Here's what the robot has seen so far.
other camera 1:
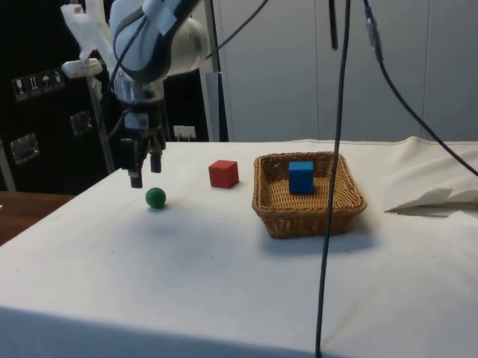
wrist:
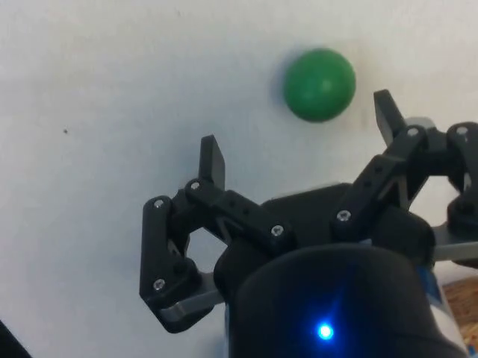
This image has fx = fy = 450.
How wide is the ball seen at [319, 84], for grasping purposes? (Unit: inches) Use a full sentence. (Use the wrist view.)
Width-wise, the ball seen at [319, 84] comes in at 1.7 in.
